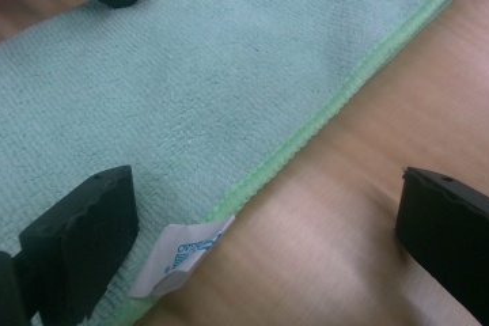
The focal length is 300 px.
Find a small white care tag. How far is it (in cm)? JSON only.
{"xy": [185, 241], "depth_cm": 8.3}
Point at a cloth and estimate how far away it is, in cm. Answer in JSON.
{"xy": [186, 90], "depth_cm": 10.5}
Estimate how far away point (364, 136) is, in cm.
11.3
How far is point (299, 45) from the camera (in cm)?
11.5
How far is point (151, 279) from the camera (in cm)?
7.9
